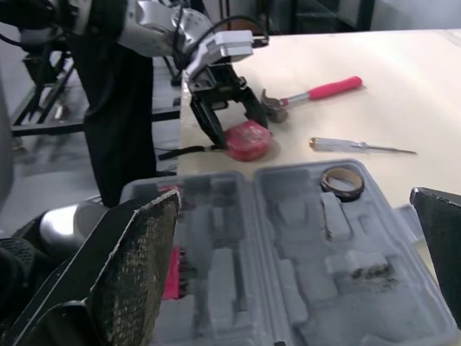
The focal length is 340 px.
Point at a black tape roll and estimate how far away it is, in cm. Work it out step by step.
Location: (341, 174)
Opposite edges: (324, 172), (360, 193)
Apparent size = sqrt((360 - 324)**2 + (193 - 172)**2) = 42 px
Physical size ~ 4.2 cm
Depth = focal length * physical size / apparent size = 340 * 4.2 / 42 = 34.0 cm
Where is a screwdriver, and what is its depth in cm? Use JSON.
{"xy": [318, 144], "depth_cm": 40.9}
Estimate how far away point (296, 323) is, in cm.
23.6
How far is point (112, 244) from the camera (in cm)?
6.2
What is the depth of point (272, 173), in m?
0.355
